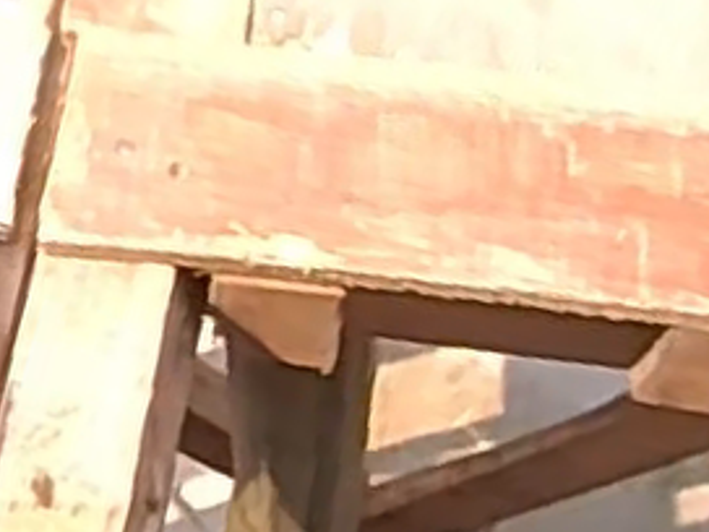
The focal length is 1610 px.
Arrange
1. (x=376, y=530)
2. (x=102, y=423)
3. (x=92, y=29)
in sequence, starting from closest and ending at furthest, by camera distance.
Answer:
1. (x=102, y=423)
2. (x=92, y=29)
3. (x=376, y=530)

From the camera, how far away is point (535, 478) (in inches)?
36.28

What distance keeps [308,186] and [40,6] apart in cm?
12.1

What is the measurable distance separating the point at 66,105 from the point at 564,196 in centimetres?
16.9

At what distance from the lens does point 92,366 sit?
513mm

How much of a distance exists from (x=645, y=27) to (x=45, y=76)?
0.209m

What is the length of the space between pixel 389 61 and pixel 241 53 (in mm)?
51

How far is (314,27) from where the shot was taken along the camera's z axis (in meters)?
0.566

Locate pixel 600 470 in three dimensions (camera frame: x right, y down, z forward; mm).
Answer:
(135, 112, 885)

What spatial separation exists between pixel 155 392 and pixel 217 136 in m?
0.089

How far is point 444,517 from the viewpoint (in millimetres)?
994

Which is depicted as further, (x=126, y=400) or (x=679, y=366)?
(x=679, y=366)

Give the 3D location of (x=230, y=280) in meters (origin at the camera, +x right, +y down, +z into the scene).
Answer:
(-0.040, 0.005, 0.525)

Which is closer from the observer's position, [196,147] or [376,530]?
[196,147]

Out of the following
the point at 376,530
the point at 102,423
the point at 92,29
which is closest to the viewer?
the point at 102,423

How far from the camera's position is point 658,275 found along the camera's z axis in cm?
52.3

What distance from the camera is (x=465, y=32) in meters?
0.569

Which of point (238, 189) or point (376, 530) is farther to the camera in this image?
point (376, 530)

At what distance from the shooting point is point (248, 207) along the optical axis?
20.64 inches

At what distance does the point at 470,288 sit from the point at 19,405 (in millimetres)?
147

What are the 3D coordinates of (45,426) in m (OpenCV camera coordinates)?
(-0.096, 0.050, 0.500)

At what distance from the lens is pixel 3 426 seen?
49.7 centimetres

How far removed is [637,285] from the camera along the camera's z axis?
1.709 feet
